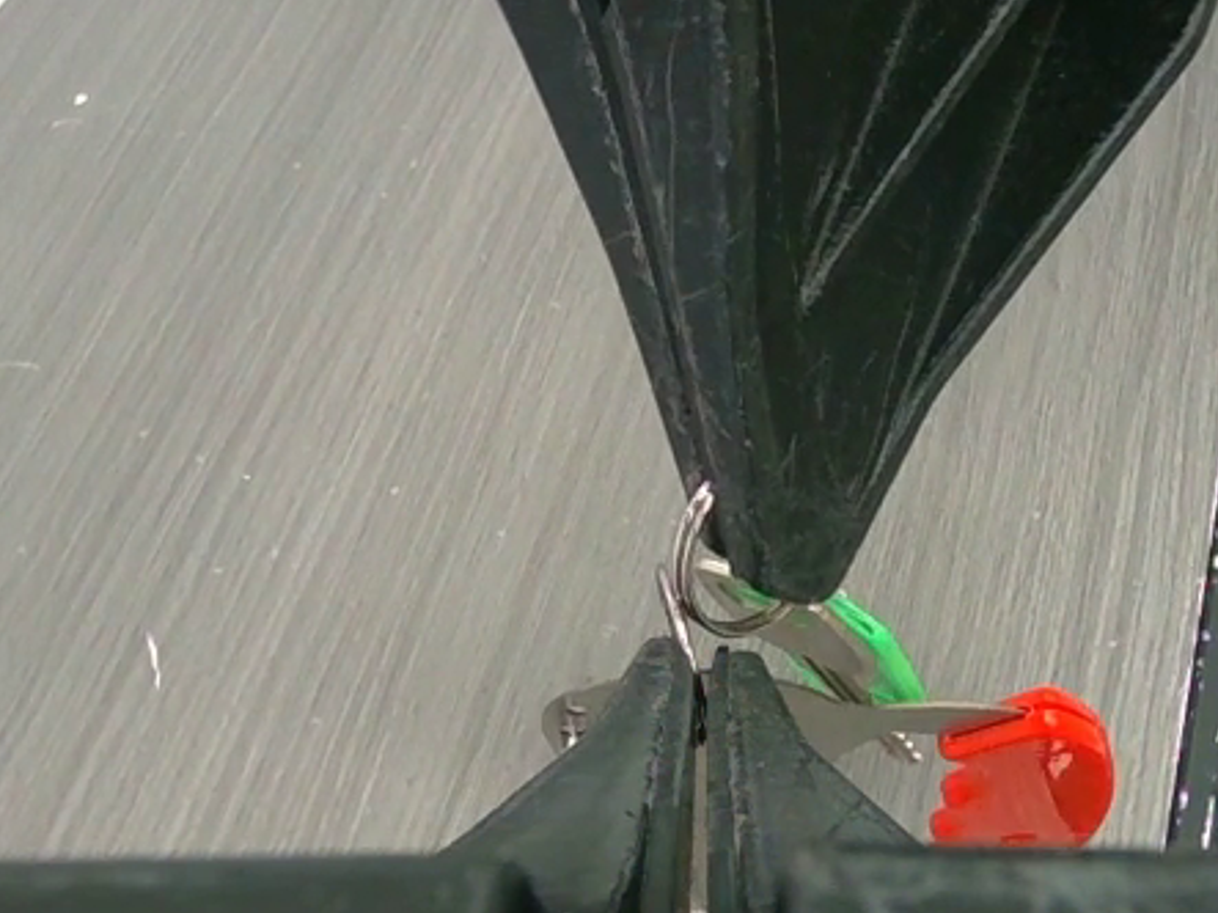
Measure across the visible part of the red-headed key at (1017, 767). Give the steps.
Physical size: about 2.4 cm
Edge pixels: (958, 767), (1112, 767)
Size in the image = 1112 - 958 = 154 px
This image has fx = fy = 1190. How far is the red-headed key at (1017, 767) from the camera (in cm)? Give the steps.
Depth = focal length * physical size / size in the image = 1190 * 2.4 / 154 = 18.5 cm
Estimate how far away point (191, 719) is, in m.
0.45
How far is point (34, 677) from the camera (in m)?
0.47
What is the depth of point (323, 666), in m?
0.45
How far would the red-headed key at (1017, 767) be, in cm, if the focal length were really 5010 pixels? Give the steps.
Depth = focal length * physical size / size in the image = 5010 * 2.4 / 154 = 78.1 cm
